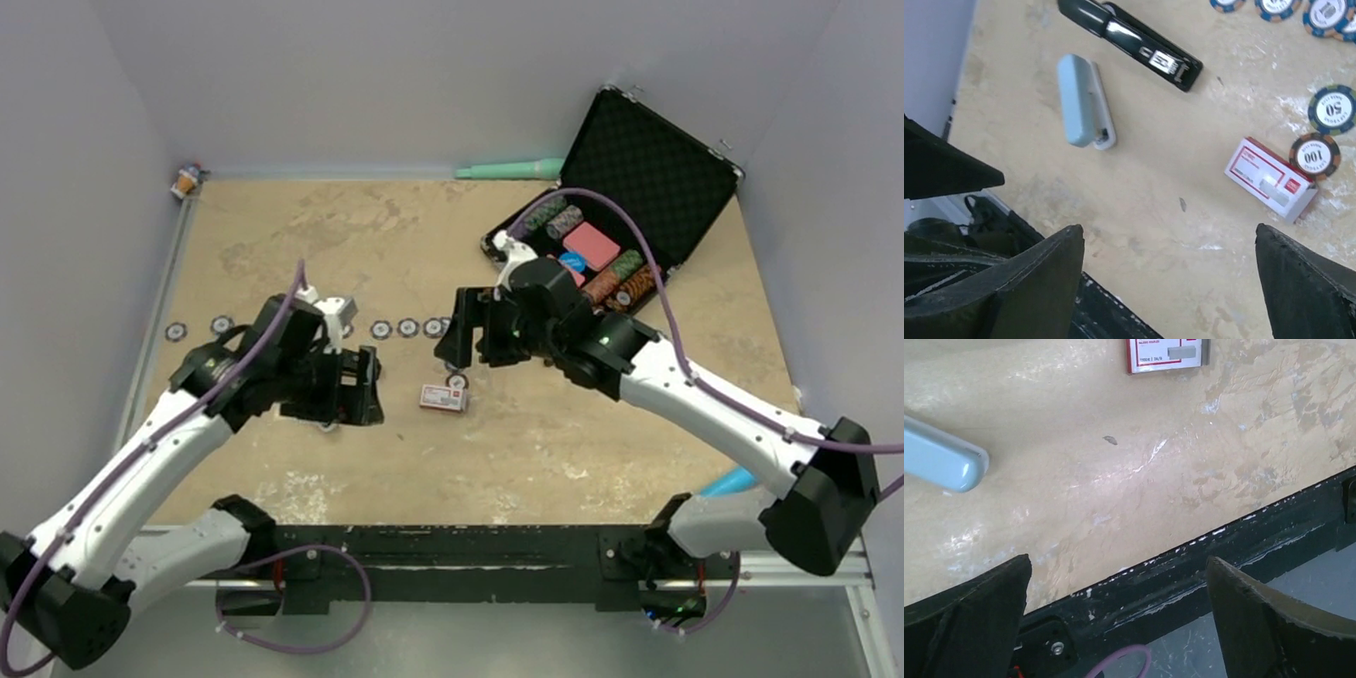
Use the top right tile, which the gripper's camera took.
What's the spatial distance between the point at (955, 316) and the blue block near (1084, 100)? 34.2 cm
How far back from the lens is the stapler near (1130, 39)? 34.3 cm
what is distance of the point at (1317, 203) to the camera 28.7 cm
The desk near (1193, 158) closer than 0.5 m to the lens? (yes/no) Yes
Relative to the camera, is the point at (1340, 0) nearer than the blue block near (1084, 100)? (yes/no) Yes
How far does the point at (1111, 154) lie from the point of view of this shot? 42.4 cm
